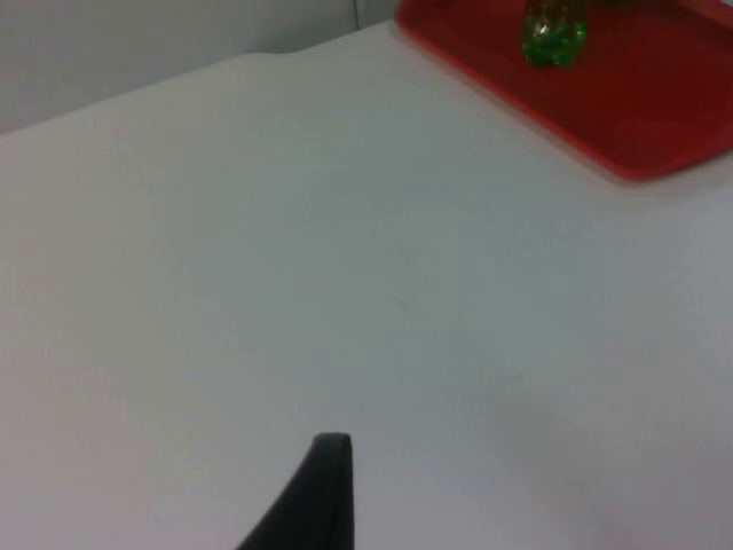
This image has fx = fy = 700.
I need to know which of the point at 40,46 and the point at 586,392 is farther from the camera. the point at 40,46
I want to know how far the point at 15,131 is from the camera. 27.0 inches
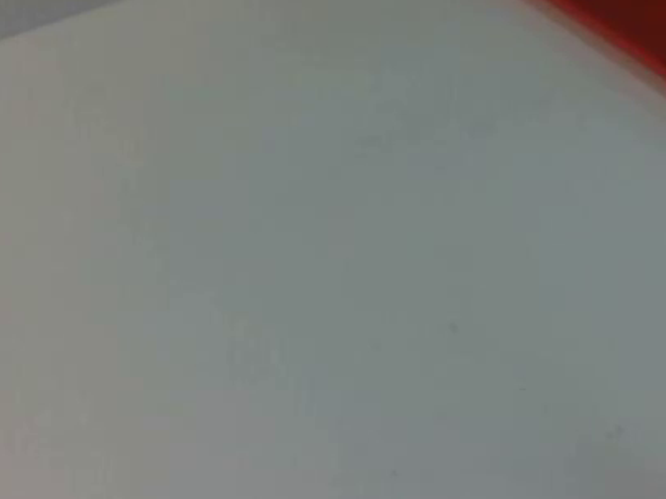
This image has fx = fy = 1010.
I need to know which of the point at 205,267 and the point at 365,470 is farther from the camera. the point at 205,267
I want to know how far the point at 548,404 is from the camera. 18.1 inches
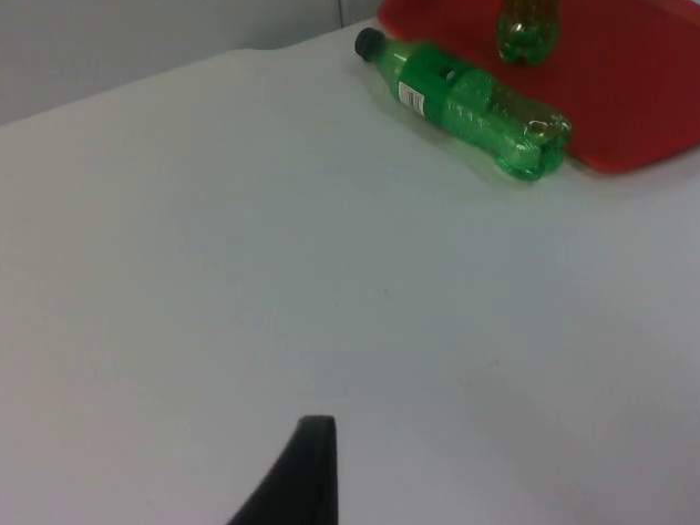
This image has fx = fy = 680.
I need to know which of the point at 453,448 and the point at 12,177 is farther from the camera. the point at 12,177
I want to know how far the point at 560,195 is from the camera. 21.9 inches
